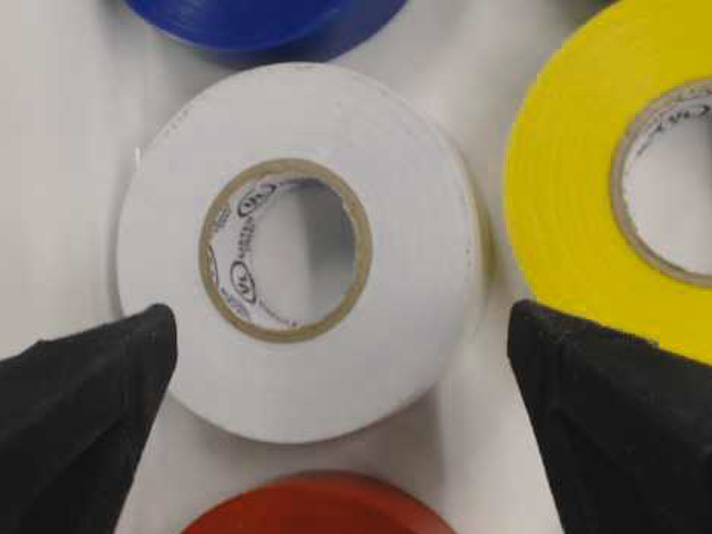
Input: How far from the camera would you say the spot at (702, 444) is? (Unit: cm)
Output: 9.6cm
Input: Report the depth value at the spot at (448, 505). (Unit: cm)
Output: 19.8cm
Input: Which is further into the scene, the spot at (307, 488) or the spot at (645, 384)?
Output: The spot at (307, 488)
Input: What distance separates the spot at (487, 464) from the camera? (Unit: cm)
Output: 19.6cm
